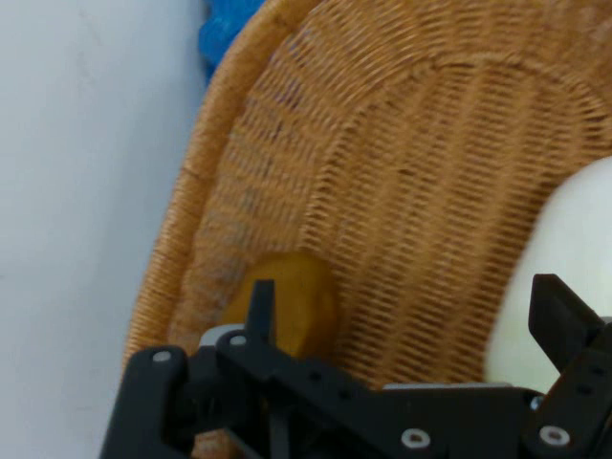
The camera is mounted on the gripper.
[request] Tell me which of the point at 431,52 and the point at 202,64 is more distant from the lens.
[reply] point at 202,64
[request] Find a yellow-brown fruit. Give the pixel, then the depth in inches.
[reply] 292,301, 11.4 in
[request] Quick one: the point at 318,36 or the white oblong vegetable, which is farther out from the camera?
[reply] point at 318,36
